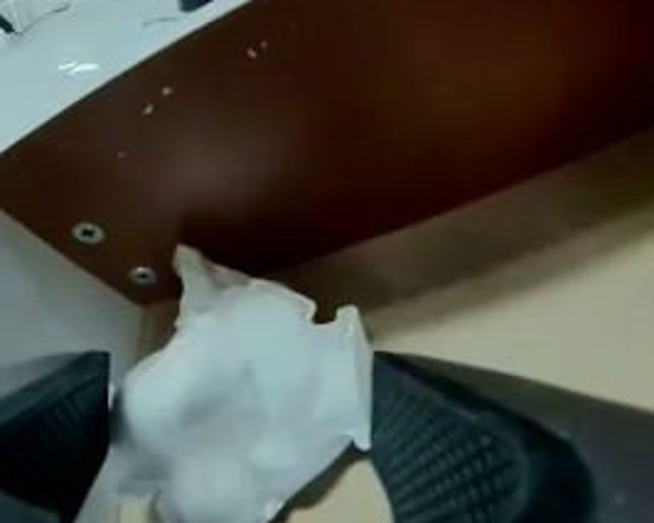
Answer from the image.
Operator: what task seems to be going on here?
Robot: it looks like the gripper is picking up or moving a piece of crumpled material.
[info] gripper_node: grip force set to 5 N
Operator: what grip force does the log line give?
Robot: the grip force was set to 5 N.
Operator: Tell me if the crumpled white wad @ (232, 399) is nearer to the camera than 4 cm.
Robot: nope
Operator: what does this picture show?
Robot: a gripper with dark textured fingers is holding a crumpled white item next to a reddish-brown panel with two screws in it.
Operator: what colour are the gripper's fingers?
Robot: black or dark grey
